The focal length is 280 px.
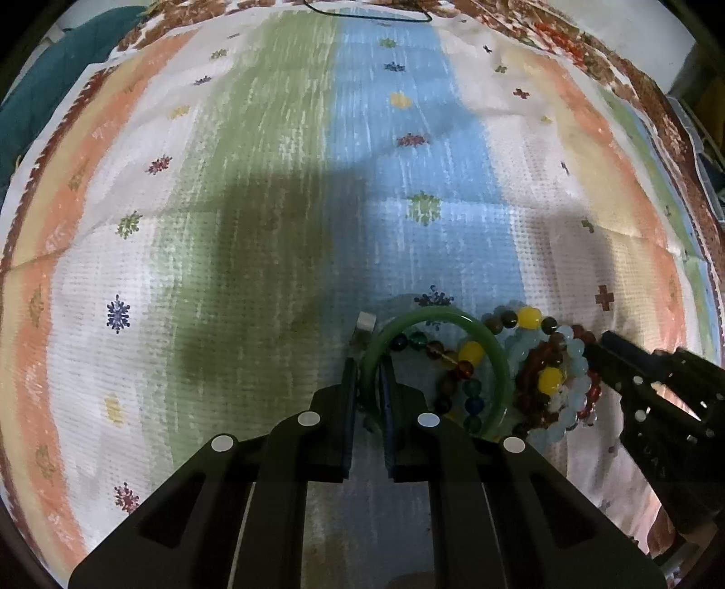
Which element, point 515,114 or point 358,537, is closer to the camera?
point 358,537

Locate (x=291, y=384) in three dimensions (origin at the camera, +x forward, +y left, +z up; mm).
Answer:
(123, 36, -40)

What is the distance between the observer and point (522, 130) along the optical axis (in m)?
0.182

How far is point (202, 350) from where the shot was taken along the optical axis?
0.396 ft

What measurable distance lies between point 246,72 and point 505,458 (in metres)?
0.316

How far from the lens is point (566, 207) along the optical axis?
0.167 m

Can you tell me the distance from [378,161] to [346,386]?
0.134 m

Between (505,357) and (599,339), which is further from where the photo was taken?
(599,339)

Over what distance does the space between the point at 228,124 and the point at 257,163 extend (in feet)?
0.182

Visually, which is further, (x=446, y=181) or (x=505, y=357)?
(x=446, y=181)

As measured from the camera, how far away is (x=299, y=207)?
0.148 m

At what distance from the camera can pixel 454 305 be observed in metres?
0.142

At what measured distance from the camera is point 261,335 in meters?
0.128

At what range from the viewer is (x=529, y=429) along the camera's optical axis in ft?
0.385

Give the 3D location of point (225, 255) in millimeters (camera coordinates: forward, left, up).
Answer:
(136, 77, 23)

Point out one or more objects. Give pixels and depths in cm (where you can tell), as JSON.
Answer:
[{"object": "striped woven cloth", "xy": [272, 181], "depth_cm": 15.0}, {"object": "smooth green glass-like bangle", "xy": [453, 317]}, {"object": "multicoloured bead bracelet", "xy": [471, 354]}]

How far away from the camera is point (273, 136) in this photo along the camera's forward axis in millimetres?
159

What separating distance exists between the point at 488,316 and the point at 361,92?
0.628 feet
